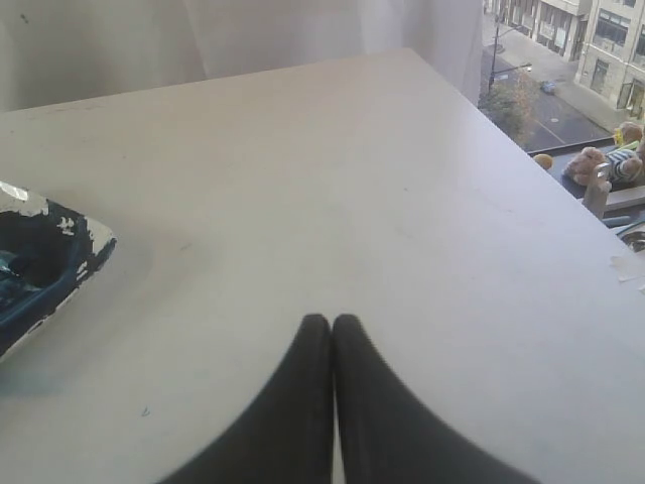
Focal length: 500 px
Operator: Tell which is farther away: pixel (140, 290) or pixel (238, 404).
[a] pixel (140, 290)
[b] pixel (238, 404)
Robot: a
Operator: Camera-to-pixel (88, 380) range?
[a] 145 millimeters
[b] 305 millimeters
[c] 69 millimeters
Robot: b
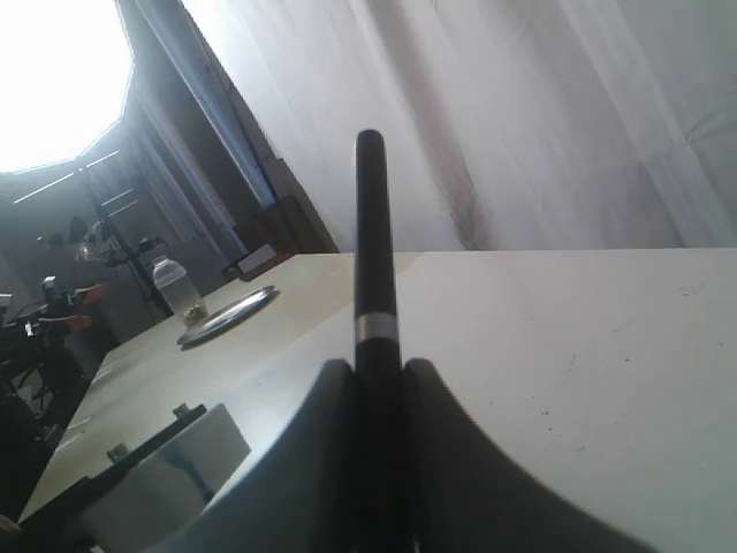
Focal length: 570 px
Operator: Tell which is farther away: pixel (213, 343) or pixel (310, 455).
[a] pixel (310, 455)
[b] pixel (213, 343)
Robot: b
Operator: Camera-to-pixel (553, 351) range?
[a] 416 millimeters
[b] 622 millimeters
Robot: a
